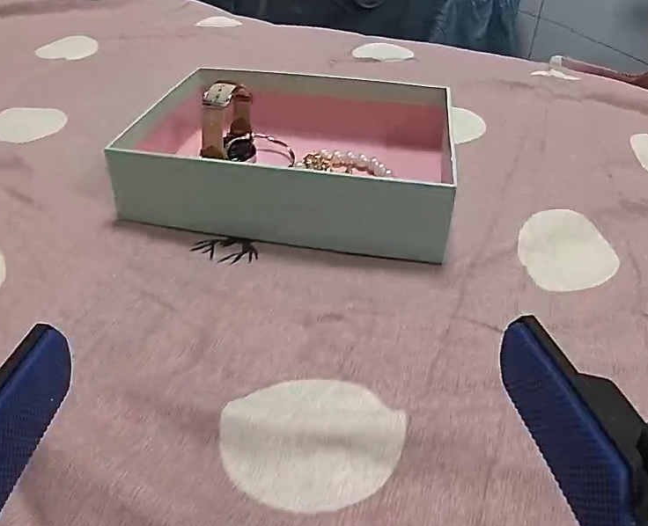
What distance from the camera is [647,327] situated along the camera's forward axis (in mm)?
248

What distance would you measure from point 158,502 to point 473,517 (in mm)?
107

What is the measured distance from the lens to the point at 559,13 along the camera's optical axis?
4.223 ft

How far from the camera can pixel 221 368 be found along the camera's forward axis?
0.751 ft

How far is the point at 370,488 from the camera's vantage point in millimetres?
181

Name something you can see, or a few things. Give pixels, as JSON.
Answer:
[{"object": "pearl bracelet", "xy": [350, 161]}, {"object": "brown-strap watch", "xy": [229, 124]}]

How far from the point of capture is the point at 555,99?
1.546ft

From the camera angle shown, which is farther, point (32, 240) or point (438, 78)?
point (438, 78)

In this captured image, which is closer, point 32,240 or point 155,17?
point 32,240

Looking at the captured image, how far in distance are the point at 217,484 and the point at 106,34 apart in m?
0.538

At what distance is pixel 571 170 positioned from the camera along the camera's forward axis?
37.2 cm

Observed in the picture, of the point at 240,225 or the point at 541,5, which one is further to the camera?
the point at 541,5

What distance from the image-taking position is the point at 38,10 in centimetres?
57.1

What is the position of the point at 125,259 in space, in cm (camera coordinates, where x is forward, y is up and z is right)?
(28.1, -0.1, -10.7)

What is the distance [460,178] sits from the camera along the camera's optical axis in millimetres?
367

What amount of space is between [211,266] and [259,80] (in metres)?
0.181

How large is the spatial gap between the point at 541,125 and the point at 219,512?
39.8cm

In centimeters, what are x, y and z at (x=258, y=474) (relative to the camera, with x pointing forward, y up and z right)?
(18.4, -7.7, -2.2)
